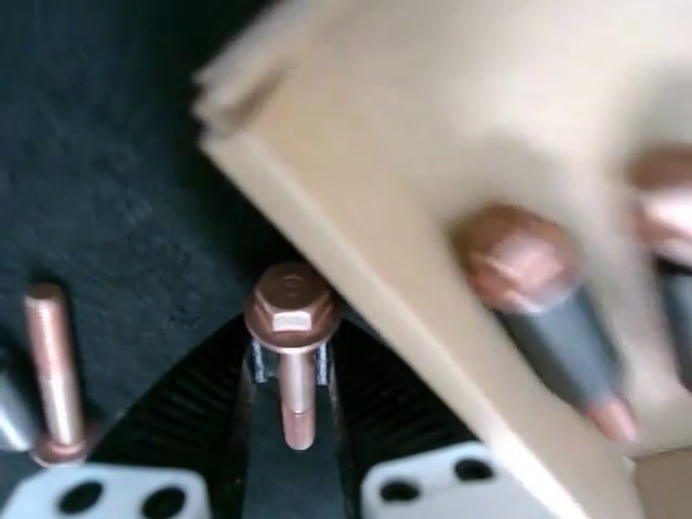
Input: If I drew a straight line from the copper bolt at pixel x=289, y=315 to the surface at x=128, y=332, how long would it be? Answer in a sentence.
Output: The distance is about 2.9 inches.
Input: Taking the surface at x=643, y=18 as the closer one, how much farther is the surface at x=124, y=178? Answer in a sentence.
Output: My estimate is 1.4 inches.
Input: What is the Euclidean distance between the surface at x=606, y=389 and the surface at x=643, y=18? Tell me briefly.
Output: Somewhere around 3.2 inches.
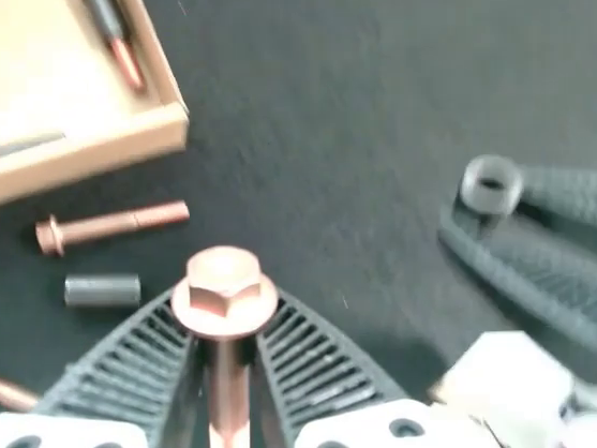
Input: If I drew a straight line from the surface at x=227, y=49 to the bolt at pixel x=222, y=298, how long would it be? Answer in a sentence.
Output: The distance is about 9.6 inches.
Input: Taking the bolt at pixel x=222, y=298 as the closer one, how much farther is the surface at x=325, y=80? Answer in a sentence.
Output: My estimate is 8.5 inches.
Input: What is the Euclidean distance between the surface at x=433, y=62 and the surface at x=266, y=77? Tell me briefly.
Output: Somewhere around 4.7 inches.
